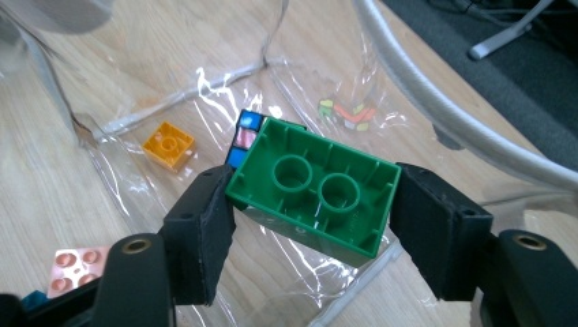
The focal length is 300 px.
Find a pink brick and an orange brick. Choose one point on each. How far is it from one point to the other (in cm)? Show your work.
Pink brick: pixel (74, 266), depth ≈ 20.4 cm
Orange brick: pixel (169, 145), depth ≈ 25.6 cm
Difference across the image ≈ 9.9 cm
Depth difference = 25.6 - 20.4 = 5.2 cm
Straight-line distance = √(difference across the image² + depth difference²) = √(9.9² + 5.2²) = 11.2 cm
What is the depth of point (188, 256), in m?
0.067
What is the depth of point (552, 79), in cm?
146.7
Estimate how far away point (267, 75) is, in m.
0.328
